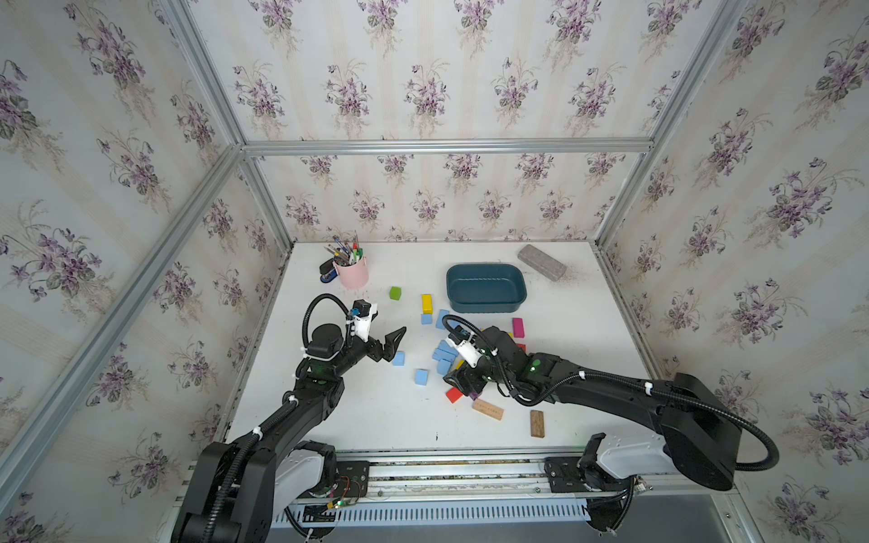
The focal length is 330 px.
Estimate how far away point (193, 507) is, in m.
0.402
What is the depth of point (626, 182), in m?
1.082
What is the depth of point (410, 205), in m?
1.147
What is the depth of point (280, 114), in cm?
90.6
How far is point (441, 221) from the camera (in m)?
1.205
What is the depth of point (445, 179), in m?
1.085
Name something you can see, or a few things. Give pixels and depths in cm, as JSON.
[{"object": "black stapler", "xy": [328, 271], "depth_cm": 108.6}, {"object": "teal plastic bin", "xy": [472, 288], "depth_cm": 110.0}, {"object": "grey stone brick", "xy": [541, 261], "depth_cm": 113.7}, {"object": "dark wood block", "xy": [536, 416], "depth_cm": 82.7}, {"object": "yellow upright block", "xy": [426, 300], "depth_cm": 105.0}, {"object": "pink pen cup", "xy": [355, 276], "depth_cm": 103.3}]
